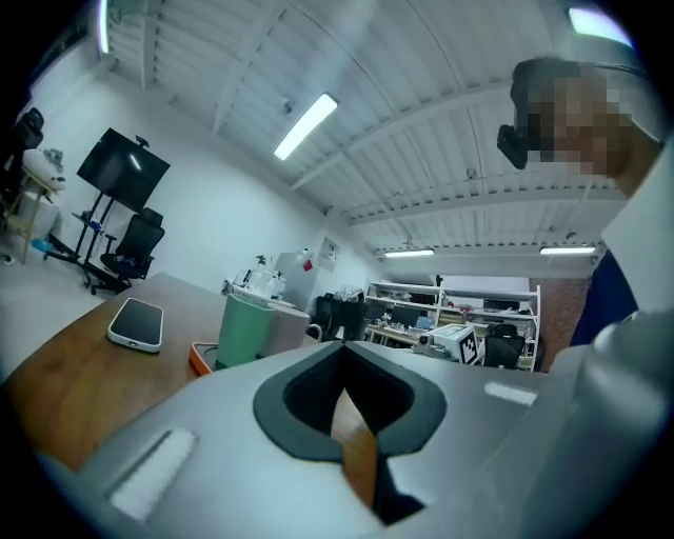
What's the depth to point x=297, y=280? Around 246.0 cm.
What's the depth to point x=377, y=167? Around 218.7 cm.
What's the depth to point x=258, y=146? Around 222.8 cm.
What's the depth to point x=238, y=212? Around 229.9 cm.
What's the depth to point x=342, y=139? Around 191.3 cm.
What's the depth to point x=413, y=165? Around 193.1 cm.
